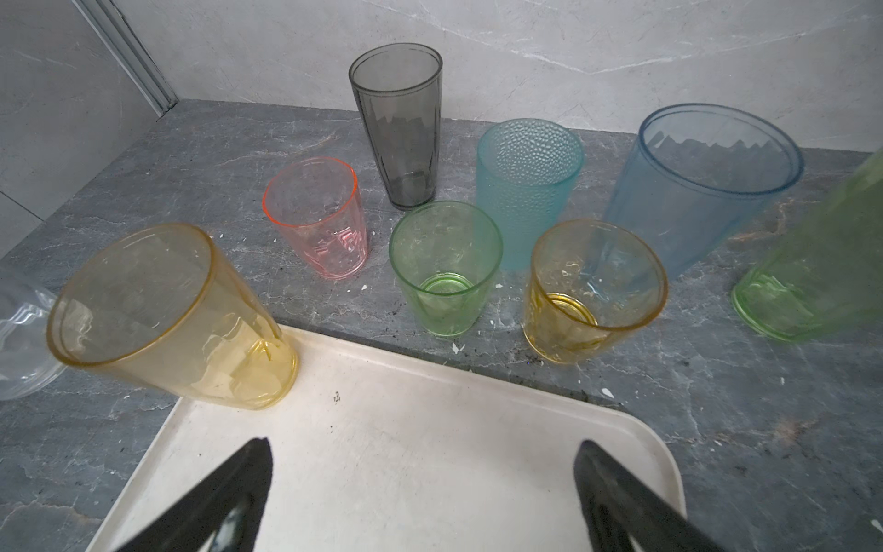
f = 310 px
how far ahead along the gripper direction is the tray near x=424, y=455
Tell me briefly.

That'd be 9.1 centimetres.

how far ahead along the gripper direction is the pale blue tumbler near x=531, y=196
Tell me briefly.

That'd be 16.2 centimetres.

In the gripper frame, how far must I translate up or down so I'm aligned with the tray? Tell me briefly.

Jog 12.9 centimetres down.

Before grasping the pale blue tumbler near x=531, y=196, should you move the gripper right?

yes

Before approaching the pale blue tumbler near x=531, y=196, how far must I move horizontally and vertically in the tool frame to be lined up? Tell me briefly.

Shift 7.5 centimetres right and 3.7 centimetres up.

